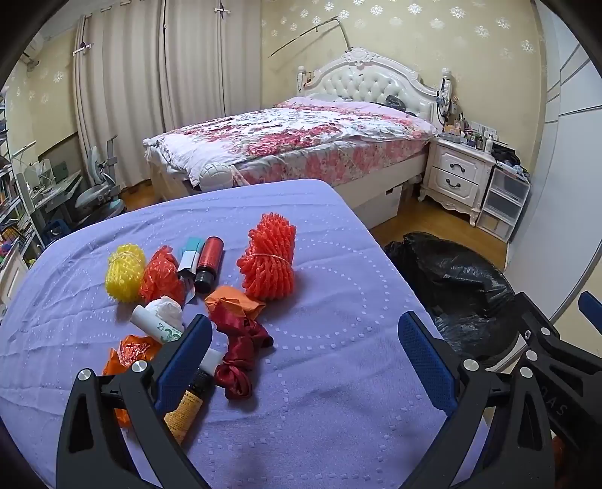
The picture puts the flowery cover at x=301, y=139 at a depth of 76.9 cm.
The segment joining the black cap at x=204, y=281 and the orange paper scrap at x=232, y=300 has a length of 4.8 cm.
Of the orange paper scrap at x=232, y=300 and the small teal box at x=191, y=252, the one in front from the camera's view is the orange paper scrap.
The straight-line distance between the yellow label at x=186, y=406 and the purple tabletop at x=338, y=394 is 10.9 cm.
